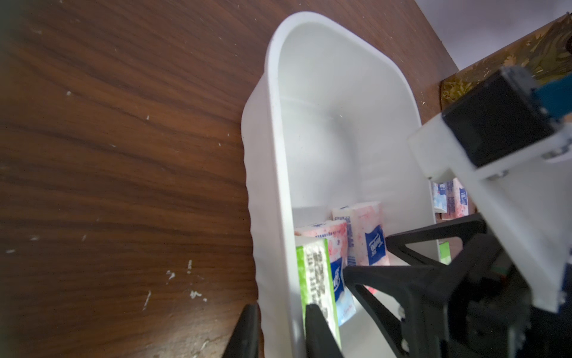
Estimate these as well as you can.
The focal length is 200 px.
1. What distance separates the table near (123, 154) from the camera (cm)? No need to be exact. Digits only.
11
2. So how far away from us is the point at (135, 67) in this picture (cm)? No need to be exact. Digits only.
12
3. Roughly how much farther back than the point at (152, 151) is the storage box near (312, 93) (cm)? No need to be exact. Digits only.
6
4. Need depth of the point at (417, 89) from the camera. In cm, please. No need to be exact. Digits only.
34
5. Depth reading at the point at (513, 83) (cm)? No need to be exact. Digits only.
8
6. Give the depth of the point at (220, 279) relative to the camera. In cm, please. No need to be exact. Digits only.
13
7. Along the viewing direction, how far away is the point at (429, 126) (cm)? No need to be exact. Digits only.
10
